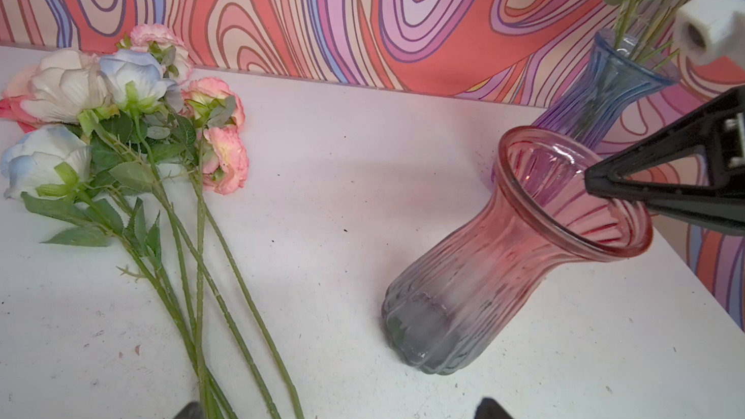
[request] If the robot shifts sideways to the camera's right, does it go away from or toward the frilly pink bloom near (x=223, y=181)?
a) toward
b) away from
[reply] b
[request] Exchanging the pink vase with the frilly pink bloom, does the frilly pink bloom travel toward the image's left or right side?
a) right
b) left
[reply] a
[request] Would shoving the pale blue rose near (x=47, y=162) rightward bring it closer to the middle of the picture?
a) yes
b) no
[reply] a
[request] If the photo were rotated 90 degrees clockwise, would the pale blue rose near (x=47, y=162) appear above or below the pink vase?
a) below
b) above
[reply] b
